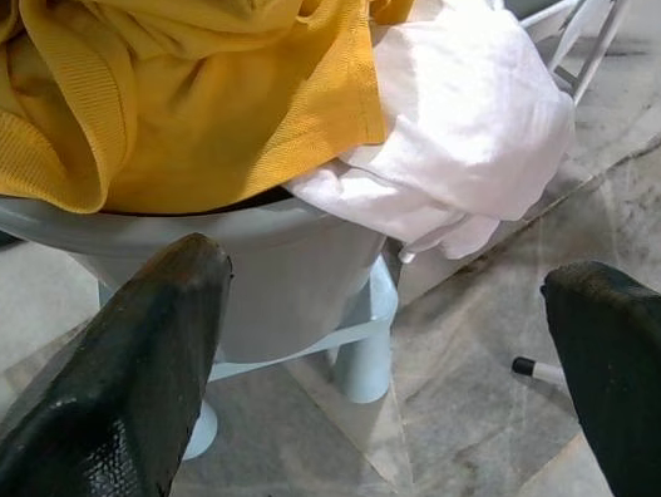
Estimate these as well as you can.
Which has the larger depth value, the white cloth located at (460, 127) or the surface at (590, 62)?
the surface at (590, 62)
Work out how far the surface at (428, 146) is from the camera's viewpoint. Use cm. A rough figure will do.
22 cm
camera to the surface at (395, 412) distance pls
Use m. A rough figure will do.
0.77 m
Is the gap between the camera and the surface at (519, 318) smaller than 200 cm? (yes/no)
yes
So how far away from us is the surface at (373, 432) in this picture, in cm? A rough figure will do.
75 cm
